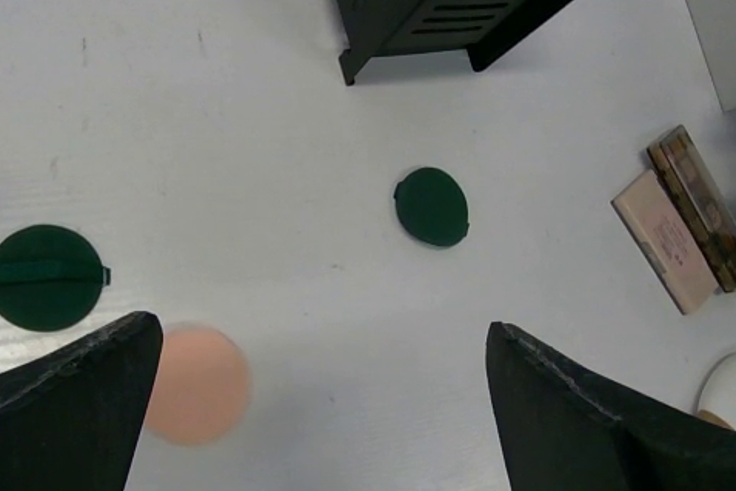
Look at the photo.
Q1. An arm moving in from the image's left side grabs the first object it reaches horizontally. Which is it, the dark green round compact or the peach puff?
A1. The peach puff.

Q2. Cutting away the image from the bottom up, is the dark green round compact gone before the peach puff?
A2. No.

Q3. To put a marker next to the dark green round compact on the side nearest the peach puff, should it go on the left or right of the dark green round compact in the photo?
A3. Left.

